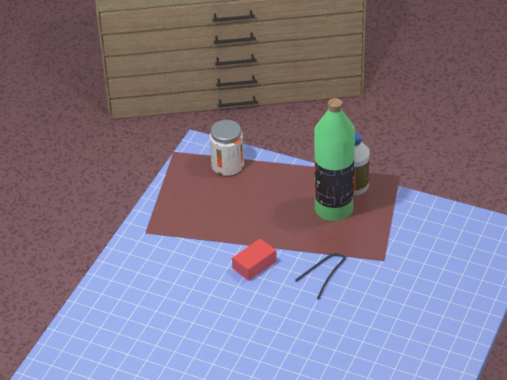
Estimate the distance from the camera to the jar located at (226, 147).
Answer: Approximately 3.5 metres.
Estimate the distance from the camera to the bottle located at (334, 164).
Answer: Approximately 3.3 metres.
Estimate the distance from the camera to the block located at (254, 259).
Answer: Approximately 3.3 metres.
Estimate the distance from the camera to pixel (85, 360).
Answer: Approximately 3.1 metres.
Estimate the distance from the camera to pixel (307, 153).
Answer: Approximately 4.8 metres.
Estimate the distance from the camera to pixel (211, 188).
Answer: Approximately 3.5 metres.
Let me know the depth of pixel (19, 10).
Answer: Approximately 5.4 metres.
